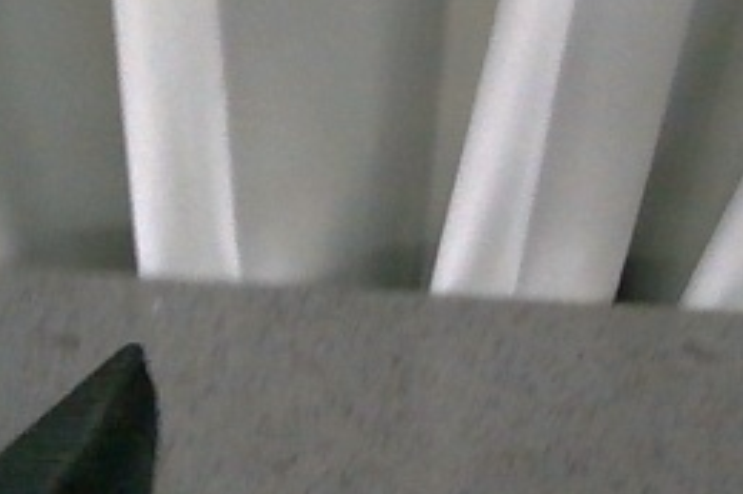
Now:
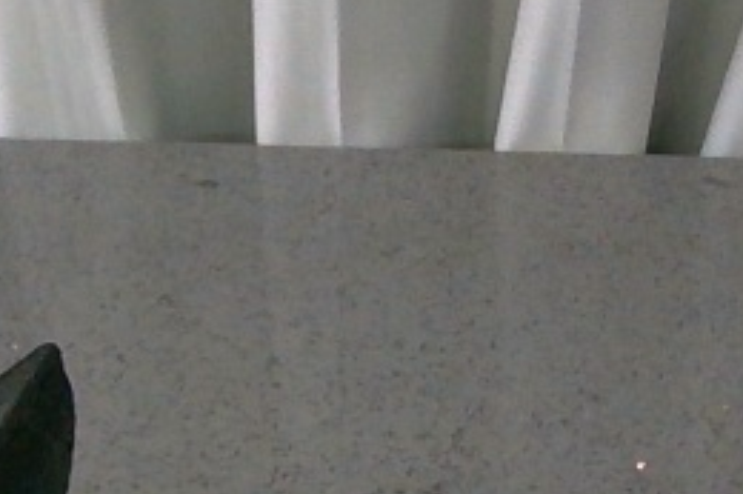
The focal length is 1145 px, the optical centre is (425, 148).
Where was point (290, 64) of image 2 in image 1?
[171, 198]
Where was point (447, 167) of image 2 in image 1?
[368, 322]
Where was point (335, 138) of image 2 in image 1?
[233, 278]
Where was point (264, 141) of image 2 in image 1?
[144, 278]
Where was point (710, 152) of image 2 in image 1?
[694, 304]
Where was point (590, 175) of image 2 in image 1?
[544, 339]
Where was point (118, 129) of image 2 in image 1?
out of view
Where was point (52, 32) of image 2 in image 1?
out of view
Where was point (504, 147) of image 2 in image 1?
[441, 291]
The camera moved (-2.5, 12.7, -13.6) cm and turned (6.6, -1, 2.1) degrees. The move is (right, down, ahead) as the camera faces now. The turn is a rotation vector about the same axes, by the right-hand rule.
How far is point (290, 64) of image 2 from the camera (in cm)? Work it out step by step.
In image 1: (171, 198)
Lens distortion: small
Corrected for the turn = (171, 198) rotated by (-6.6, 1, -2.1) degrees = (193, 340)
Parallax in y = 340 − 64 = 276 px
Pixels from centre = 340 − 148 = 192 px
Depth = (focal length × move down − pixels from centre × move ahead) ÷ parallax = (1145 × 12.7 − 192 × (-13.6)) ÷ 276 = (14541.5 − (-2611.2)) ÷ 276 = 17152.7 ÷ 276 = 62.1 cm
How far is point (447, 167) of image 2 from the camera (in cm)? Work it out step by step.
In image 1: (368, 322)
Lens distortion: small
Corrected for the turn = (368, 322) rotated by (-6.6, 1, -2.1) degrees = (396, 461)
Parallax in y = 461 − 167 = 294 px
Pixels from centre = 461 − 148 = 313 px
Depth = (focal length × move down − pixels from centre × move ahead) ÷ parallax = (1145 × 12.7 − 313 × (-13.6)) ÷ 294 = (14541.5 − (-4256.8)) ÷ 294 = 18798.3 ÷ 294 = 63.9 cm
